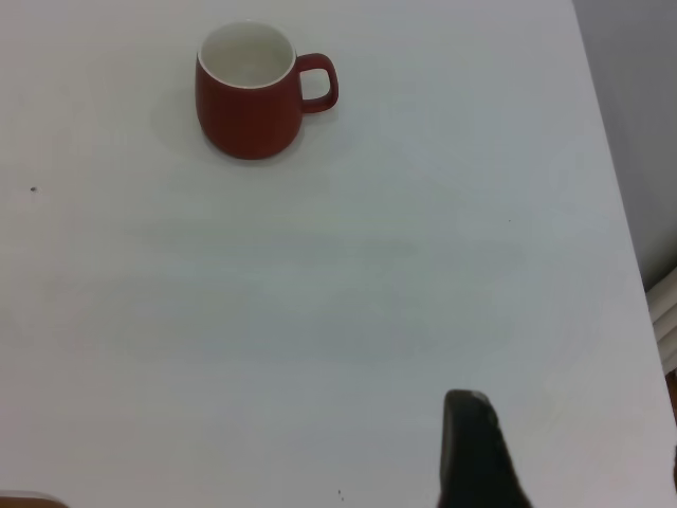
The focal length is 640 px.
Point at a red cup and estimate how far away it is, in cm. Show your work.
Location: (250, 93)
Edges: (225, 154), (287, 40)
Size in the image = √((287 − 225)² + (154 − 40)²) = 130 px
Real size ≈ 11.2 cm
Distance from the camera = focal length × real size ÷ size in the image = 640 × 11.2 ÷ 130 = 55.1 cm
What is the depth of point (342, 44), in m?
0.675
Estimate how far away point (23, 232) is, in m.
0.537
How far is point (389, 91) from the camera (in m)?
0.647
